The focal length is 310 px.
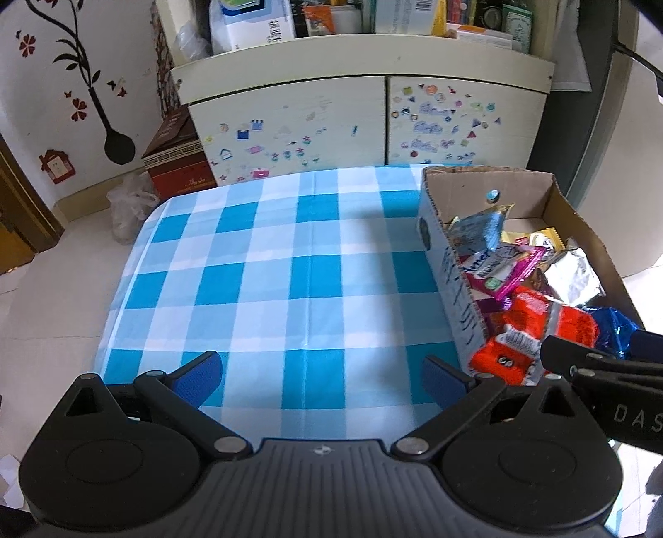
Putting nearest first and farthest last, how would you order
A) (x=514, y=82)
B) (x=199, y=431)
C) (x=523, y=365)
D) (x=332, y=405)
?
(x=199, y=431), (x=523, y=365), (x=332, y=405), (x=514, y=82)

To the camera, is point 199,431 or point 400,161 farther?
point 400,161

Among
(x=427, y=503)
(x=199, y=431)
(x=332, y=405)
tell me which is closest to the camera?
(x=427, y=503)

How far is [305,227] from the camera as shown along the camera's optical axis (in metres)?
0.370

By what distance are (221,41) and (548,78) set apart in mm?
461

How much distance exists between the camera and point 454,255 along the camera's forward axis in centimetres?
23.7

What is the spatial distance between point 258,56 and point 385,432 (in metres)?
0.421

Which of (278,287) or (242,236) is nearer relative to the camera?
(278,287)

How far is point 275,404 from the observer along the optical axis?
0.818 feet

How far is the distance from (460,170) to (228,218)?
29.8 centimetres

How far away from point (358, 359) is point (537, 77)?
1.529 ft

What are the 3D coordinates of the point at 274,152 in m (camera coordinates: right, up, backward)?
(-0.068, 0.189, -0.411)

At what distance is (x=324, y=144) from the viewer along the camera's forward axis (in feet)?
1.327

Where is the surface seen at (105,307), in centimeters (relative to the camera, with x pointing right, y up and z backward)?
(-59.6, -6.4, -69.6)

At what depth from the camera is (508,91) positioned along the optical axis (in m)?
0.318

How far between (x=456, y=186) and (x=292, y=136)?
0.230 meters

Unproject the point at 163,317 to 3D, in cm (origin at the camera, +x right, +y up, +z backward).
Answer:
(-18.1, -3.8, -31.8)

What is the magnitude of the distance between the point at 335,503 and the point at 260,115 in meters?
0.421

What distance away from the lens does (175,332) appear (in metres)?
0.304

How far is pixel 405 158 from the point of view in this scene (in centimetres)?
42.7

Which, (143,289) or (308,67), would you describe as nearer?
(308,67)

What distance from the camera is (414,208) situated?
37.3cm

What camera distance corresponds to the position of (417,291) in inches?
11.85
